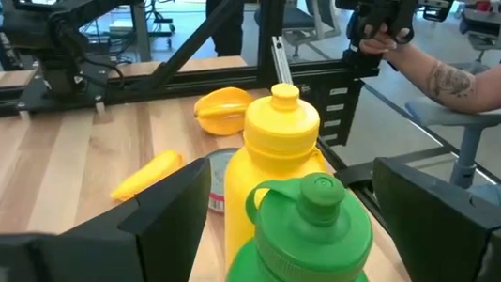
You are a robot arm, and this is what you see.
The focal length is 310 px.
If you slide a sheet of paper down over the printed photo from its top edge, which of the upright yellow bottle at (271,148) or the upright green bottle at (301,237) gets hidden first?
the upright yellow bottle

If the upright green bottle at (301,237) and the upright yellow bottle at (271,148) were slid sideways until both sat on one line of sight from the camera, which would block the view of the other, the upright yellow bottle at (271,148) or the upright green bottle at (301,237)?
the upright green bottle

